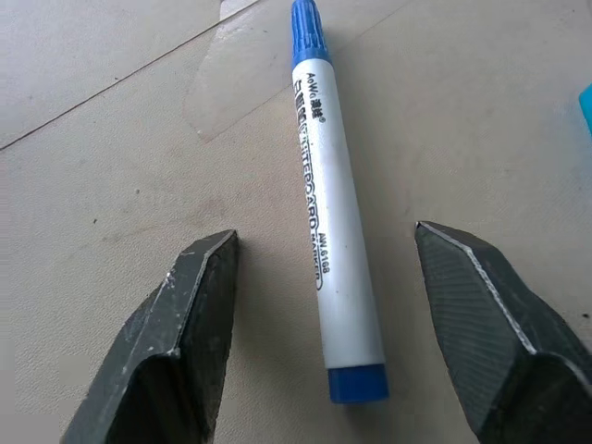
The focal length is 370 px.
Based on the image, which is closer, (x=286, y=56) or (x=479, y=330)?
(x=479, y=330)

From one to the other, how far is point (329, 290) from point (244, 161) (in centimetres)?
5.1

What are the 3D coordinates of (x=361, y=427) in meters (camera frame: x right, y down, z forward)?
(0.016, 0.050, 0.088)

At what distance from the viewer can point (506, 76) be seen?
0.128m

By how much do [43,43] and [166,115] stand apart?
62 millimetres

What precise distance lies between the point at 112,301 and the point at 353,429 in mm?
71

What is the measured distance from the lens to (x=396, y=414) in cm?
8.9

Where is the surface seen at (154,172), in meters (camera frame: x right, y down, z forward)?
(-0.045, -0.016, 0.115)

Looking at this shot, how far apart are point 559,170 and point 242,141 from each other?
10.0cm

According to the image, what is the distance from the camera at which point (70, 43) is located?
137 mm

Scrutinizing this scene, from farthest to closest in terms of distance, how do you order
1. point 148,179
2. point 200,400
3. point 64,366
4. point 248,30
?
point 248,30 > point 148,179 > point 64,366 > point 200,400

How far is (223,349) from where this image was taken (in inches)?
3.16

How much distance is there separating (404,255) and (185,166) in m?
0.072

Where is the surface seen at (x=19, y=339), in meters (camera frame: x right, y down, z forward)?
(-0.072, 0.031, 0.094)

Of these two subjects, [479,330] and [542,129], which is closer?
[479,330]

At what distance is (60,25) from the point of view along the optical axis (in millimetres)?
140

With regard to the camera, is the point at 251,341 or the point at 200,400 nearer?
the point at 200,400

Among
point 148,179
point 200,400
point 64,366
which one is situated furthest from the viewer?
point 148,179

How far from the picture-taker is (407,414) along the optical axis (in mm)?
89

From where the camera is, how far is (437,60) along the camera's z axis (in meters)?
0.131

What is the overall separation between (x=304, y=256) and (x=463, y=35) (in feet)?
0.344

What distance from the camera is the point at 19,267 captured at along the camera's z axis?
10.2cm

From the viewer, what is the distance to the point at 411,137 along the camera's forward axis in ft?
0.388
